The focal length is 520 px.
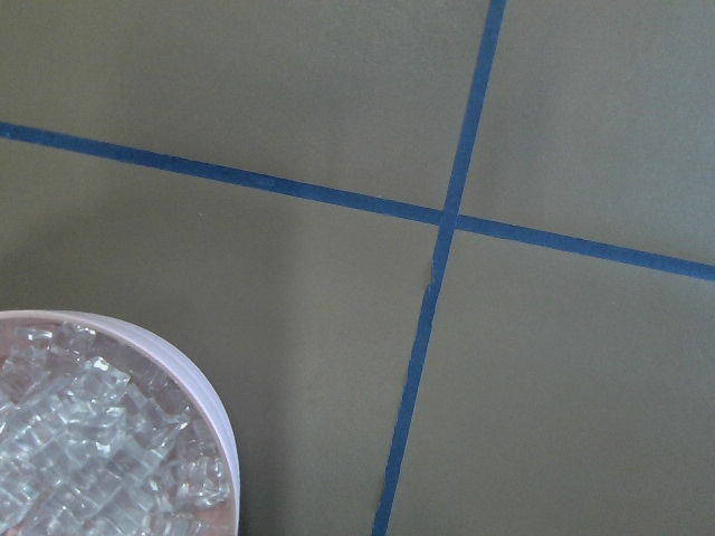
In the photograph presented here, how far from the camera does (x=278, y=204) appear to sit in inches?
13.20

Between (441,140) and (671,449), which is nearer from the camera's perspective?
(441,140)

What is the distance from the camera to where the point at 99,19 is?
32.3 centimetres

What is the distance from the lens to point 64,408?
28.8 cm

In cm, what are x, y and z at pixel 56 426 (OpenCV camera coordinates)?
(-16.8, 8.9, 28.6)

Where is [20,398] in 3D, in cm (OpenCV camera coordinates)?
(-19.4, 7.6, 29.6)

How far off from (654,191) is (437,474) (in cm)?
23.6

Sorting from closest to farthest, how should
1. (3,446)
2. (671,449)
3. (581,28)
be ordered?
1. (3,446)
2. (581,28)
3. (671,449)

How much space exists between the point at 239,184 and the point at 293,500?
0.716 feet

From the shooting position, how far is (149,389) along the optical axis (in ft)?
0.960

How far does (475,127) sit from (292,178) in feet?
0.399

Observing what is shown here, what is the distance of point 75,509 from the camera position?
28.9 cm

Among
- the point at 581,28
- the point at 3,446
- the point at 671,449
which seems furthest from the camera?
the point at 671,449

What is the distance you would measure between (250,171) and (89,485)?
20.5 cm

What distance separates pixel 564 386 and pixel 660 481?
0.320ft

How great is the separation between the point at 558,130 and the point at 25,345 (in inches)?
13.62

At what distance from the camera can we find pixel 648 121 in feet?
1.081

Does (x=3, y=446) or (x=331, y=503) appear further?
(x=331, y=503)

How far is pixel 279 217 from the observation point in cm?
33.6

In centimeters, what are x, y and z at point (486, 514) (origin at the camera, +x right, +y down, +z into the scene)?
(8.8, 17.2, 35.8)

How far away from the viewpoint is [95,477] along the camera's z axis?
0.286 metres

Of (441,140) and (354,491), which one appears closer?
(441,140)

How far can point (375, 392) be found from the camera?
0.349 meters
